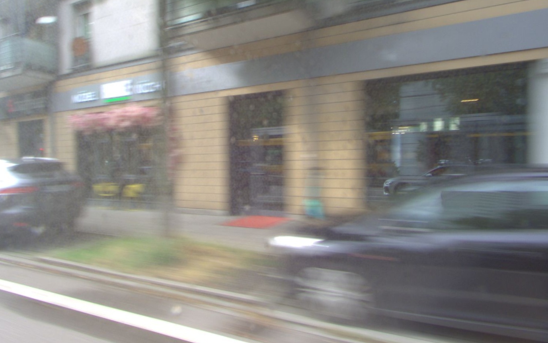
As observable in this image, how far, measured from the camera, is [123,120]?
11.6m

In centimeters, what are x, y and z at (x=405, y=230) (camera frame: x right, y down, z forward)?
(110, 48, 344)

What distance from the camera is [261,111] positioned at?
15.1m

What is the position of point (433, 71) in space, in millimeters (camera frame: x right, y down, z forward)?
(3033, -1851, 7875)

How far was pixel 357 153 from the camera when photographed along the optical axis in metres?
8.53

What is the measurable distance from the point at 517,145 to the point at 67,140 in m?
12.7

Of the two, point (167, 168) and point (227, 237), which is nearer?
point (167, 168)

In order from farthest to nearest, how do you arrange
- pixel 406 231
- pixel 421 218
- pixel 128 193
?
1. pixel 128 193
2. pixel 421 218
3. pixel 406 231

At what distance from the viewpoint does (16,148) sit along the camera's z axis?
14.2m

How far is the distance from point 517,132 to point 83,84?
1191 centimetres

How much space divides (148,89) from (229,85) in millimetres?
2772

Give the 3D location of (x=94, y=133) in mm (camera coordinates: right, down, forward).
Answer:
(-6290, -1297, 13167)

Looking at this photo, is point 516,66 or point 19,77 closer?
point 516,66

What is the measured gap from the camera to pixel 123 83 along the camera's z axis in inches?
450

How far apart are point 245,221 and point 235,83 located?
3340 millimetres

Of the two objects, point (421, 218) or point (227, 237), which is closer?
point (421, 218)

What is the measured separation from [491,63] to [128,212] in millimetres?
9130

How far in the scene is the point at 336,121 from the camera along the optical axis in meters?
8.74

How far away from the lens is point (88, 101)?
1223 centimetres

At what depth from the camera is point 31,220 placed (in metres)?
6.71

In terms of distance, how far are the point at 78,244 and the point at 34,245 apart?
880 millimetres

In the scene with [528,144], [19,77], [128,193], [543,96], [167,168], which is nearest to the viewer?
[167,168]

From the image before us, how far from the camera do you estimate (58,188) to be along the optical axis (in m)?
7.20
